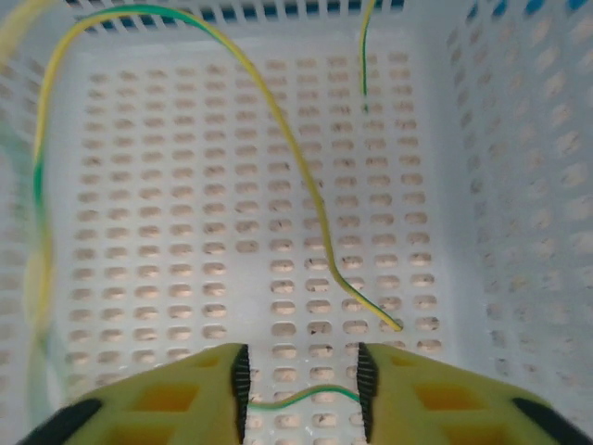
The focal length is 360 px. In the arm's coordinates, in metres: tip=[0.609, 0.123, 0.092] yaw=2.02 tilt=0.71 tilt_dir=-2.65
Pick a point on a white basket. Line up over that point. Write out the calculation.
White basket: pixel (456, 190)
Spot straight below the gripper: (308, 343)
Offset right in the picture ≈ 0.067 m
Offset up in the picture ≈ 0.066 m
Picture right, in the arm's axes = (cos(yaw), sin(yaw)) = (cos(2.02), sin(2.02)) = (-0.434, 0.901)
Picture up, in the arm's axes = (-sin(yaw), cos(yaw)) = (-0.901, -0.434)
Move = offset right × picture right + offset up × picture up = 0.067 × (-0.434, 0.901) + 0.066 × (-0.901, -0.434) = (-0.089, 0.032) m
New position = tip + move = (0.609, 0.123) + (-0.089, 0.032) = (0.520, 0.155) m
Distance to move = √((-0.089)² + 0.032²) = 0.095 m
Lined up before moving (within 0.02 m)? 0.095 ≥ 0.02, so no
